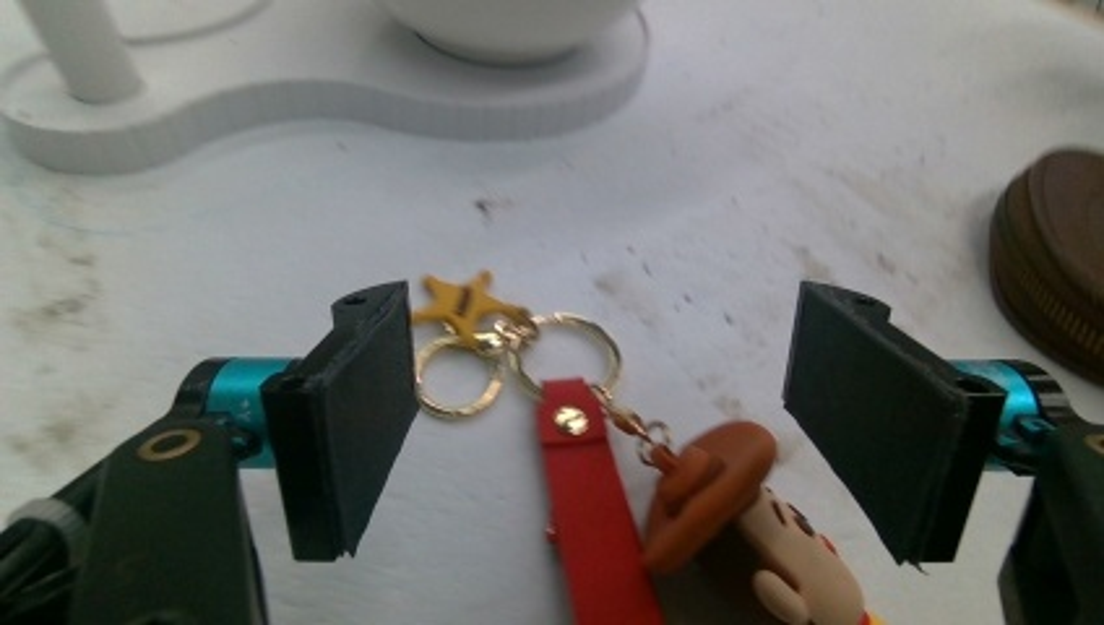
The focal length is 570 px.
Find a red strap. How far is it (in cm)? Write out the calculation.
Location: (594, 537)
Endpoints: (553, 517), (623, 498)
Apparent span = sqrt((623 - 553)^2 + (517 - 498)^2) = 73 px
True span ≈ 1.6 cm
Depth = focal length * true span / apparent span = 570 * 1.6 / 73 = 12.5 cm
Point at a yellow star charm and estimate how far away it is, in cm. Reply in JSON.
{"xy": [462, 305], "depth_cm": 16.0}
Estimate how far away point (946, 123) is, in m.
0.284
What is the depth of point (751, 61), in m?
0.292
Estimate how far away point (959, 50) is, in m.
0.348
